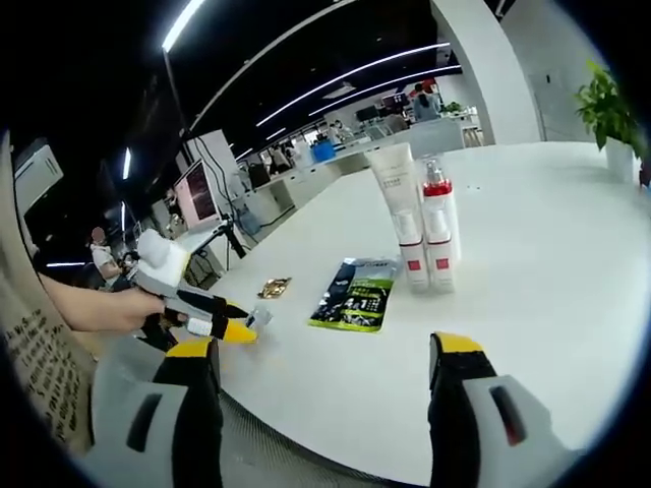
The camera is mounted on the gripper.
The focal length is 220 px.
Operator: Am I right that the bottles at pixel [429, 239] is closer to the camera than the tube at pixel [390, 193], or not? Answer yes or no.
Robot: Yes
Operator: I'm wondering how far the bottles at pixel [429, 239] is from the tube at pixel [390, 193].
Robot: Straight line: 8.7 centimetres.
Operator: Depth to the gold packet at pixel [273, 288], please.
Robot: It's 44.2 centimetres away.
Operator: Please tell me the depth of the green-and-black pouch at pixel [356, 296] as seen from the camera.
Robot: 31.3 centimetres from the camera.
